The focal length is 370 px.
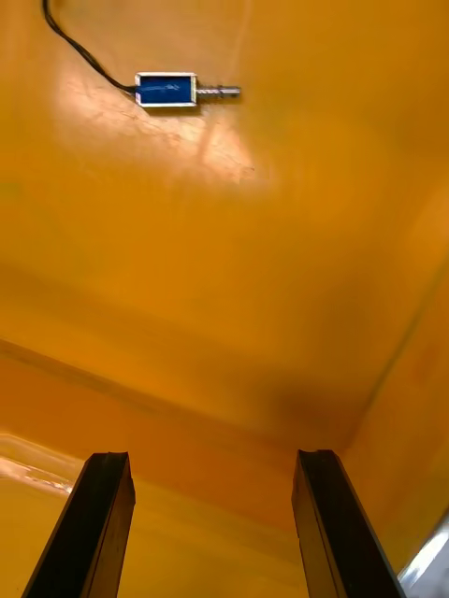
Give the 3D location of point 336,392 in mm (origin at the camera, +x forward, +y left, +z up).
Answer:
(232, -76, -65)

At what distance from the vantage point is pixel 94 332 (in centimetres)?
23.4

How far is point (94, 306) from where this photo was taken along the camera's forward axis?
230mm

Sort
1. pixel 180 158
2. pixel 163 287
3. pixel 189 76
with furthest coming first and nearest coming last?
pixel 163 287 > pixel 180 158 > pixel 189 76

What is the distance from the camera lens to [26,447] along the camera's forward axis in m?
0.182

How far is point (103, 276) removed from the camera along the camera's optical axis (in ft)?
0.735

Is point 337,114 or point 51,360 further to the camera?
point 51,360

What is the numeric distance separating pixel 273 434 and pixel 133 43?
9.64 inches

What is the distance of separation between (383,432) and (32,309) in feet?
0.741

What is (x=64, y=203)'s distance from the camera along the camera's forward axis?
21.4 cm

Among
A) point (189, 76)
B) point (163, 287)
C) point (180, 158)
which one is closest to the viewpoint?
point (189, 76)

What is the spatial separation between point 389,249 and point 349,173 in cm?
4.9

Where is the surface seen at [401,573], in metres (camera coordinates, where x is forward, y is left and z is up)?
(0.185, -0.095, -0.144)

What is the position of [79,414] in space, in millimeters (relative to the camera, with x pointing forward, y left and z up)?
(209, 78, -71)

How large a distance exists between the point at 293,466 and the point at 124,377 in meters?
0.120

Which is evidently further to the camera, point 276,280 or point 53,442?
point 276,280

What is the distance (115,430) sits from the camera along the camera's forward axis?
0.208m

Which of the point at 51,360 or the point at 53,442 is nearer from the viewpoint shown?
the point at 53,442

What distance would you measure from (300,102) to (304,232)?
68 mm

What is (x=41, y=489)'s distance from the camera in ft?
0.624

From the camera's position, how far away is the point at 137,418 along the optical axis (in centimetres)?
22.4

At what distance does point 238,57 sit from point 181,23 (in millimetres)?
34

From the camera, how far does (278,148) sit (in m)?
0.198
